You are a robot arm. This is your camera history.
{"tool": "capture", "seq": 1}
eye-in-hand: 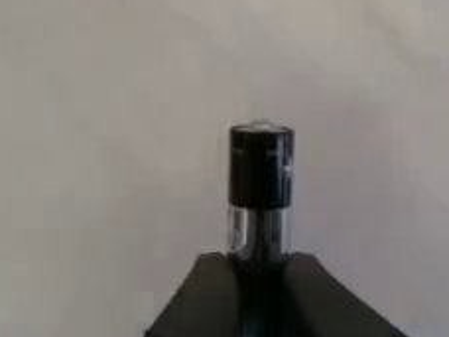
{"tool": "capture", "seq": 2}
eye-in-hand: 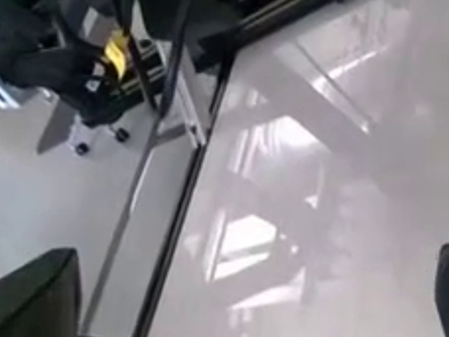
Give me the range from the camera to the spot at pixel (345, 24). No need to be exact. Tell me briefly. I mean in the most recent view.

Depth: 53 centimeters.

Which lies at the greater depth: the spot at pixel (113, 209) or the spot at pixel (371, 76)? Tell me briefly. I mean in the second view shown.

It would be the spot at pixel (113, 209).

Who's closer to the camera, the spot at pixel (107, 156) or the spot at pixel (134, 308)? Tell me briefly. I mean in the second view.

The spot at pixel (134, 308) is closest.

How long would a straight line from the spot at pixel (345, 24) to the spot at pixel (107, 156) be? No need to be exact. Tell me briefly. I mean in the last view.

Estimated: 274 centimeters.

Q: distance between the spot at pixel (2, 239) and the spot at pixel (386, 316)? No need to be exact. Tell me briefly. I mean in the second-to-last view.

About 9 centimeters.

